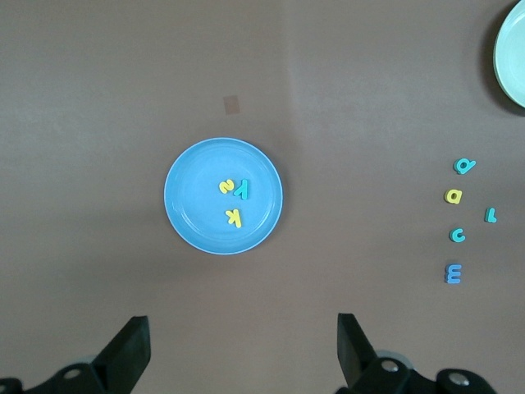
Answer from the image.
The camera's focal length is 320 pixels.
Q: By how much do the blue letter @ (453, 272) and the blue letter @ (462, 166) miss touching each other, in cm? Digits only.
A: 16.5
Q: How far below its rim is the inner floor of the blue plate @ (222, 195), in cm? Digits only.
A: 1.8
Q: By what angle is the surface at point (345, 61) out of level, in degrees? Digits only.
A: 0
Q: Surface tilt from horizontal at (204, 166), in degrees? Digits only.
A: 8
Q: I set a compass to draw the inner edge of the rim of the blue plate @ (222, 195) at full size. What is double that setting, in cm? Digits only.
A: 18.7
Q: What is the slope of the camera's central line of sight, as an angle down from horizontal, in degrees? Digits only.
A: 82
